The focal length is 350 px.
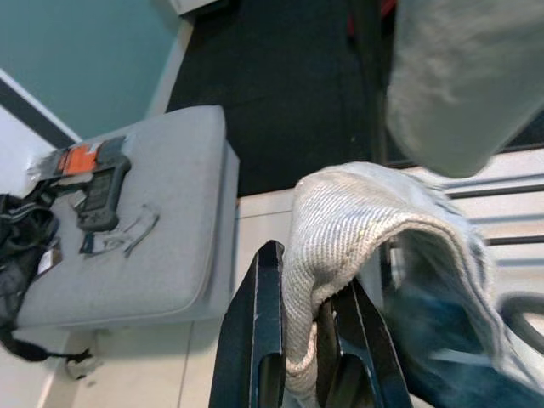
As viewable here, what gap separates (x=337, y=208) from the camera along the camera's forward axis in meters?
0.078

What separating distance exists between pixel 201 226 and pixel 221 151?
21.4 centimetres

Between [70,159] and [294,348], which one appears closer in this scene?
[294,348]

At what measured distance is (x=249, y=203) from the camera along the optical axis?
1123 millimetres

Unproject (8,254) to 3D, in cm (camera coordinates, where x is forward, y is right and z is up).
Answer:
(73.9, -57.1, -11.6)

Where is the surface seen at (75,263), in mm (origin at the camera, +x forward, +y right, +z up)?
(722, -419, -130)

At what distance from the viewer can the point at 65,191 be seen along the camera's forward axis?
2.821ft

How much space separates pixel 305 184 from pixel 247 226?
3.233 ft

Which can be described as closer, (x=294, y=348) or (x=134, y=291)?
(x=294, y=348)

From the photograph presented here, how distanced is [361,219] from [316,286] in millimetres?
17

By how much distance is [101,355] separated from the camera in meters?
1.023

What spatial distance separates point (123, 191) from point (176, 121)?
227 mm

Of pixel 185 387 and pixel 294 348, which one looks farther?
pixel 185 387

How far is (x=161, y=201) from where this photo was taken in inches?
28.83

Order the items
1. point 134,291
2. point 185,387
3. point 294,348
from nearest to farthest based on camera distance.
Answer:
point 294,348
point 134,291
point 185,387

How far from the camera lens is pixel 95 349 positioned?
101.8 cm

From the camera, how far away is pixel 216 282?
0.740m

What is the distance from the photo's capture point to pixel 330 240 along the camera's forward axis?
0.071m

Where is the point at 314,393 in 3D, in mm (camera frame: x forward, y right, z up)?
(77, 9, -43)

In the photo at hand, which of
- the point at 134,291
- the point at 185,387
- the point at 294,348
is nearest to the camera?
the point at 294,348

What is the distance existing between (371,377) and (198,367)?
942 millimetres

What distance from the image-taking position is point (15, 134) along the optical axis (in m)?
0.921

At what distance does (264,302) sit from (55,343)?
1.056 meters
